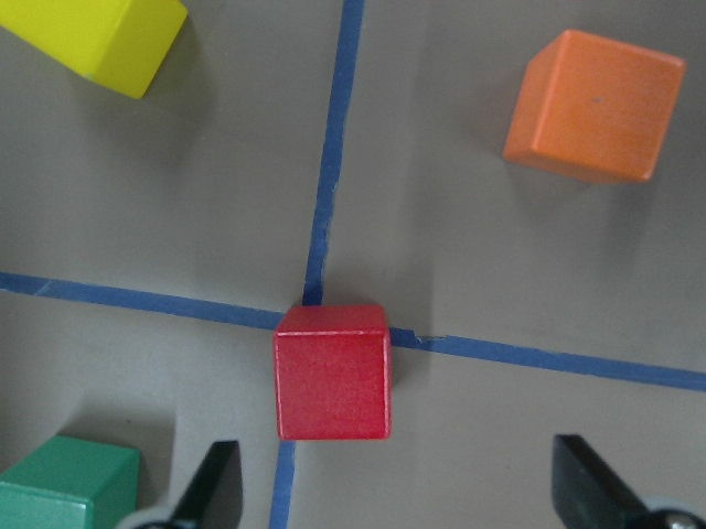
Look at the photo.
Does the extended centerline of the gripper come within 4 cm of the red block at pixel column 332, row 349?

yes

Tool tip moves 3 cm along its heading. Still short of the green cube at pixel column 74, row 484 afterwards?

yes

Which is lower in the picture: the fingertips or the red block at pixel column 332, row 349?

the fingertips

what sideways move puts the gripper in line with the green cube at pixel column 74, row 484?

left: 14.4 cm

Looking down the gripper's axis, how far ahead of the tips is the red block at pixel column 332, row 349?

about 5.3 cm

